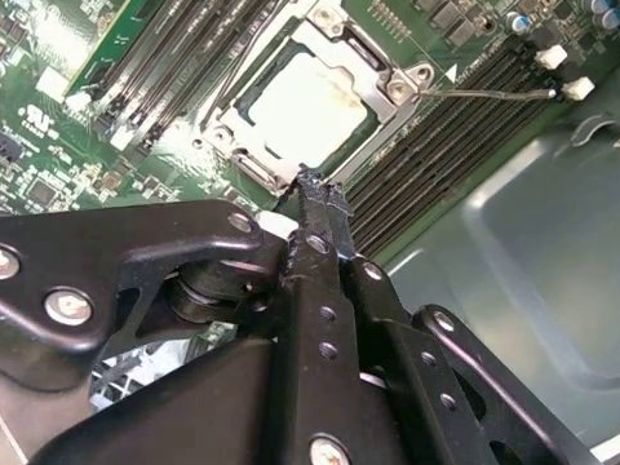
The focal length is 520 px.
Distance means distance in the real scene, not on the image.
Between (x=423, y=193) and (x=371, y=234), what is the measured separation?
0.111 feet

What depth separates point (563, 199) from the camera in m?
0.221

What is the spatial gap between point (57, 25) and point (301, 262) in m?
0.177

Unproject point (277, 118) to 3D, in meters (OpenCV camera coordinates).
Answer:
(-0.015, -0.052, 0.233)

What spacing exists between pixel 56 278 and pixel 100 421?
22mm

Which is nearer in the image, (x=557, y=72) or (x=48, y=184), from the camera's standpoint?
(x=557, y=72)

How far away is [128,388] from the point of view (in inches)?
12.51

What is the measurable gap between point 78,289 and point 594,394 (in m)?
0.152

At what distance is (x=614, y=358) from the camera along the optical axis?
0.162 meters

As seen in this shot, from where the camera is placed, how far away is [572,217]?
8.32 inches

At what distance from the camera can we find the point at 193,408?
0.220ft

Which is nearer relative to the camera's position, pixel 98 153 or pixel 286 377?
pixel 286 377

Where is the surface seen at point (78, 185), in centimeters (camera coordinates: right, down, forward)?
(-11.7, -2.4, 25.2)

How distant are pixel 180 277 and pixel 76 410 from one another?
1.67 inches

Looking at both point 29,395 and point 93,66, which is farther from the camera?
point 93,66

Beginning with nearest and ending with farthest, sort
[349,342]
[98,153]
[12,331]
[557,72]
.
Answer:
[12,331]
[349,342]
[557,72]
[98,153]

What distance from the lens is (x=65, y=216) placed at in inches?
3.28

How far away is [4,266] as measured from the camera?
6.7 centimetres

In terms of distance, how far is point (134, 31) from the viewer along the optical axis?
0.207m

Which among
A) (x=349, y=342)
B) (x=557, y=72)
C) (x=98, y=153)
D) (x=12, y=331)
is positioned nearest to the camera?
(x=12, y=331)

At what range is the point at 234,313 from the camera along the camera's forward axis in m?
0.111

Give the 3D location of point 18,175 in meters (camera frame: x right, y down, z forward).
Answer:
(-0.146, -0.029, 0.247)

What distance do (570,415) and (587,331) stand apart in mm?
32
